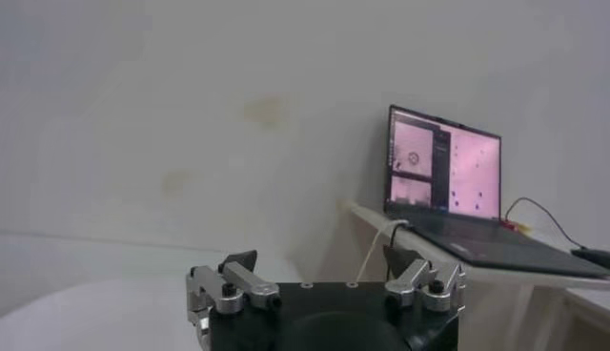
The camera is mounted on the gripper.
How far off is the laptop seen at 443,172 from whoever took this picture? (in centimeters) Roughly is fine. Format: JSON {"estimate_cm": 77}
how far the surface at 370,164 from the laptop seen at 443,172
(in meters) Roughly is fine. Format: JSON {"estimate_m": 0.18}
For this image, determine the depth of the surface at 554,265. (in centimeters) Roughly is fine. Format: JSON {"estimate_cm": 53}
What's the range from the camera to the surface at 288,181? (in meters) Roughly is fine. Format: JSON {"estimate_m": 0.72}
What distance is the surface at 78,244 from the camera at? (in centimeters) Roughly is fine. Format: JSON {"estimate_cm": 58}
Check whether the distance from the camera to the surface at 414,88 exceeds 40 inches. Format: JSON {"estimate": false}
